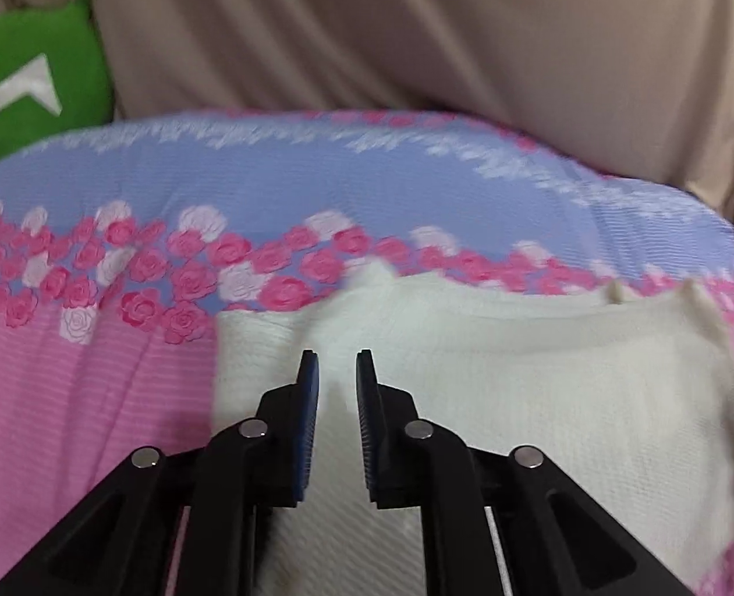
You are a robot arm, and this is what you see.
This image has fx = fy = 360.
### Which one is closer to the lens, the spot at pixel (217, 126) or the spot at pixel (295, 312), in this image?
the spot at pixel (295, 312)

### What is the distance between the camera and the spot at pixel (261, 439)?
7.6 centimeters

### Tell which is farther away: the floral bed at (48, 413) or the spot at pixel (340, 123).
the spot at pixel (340, 123)

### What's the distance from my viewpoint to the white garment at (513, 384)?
16.6 centimeters

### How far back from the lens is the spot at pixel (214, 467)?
6.4 centimeters

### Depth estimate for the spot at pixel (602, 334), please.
19.9 centimeters

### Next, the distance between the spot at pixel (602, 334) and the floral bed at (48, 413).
33.3 centimeters

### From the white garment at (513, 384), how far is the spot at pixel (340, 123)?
31.1 centimeters

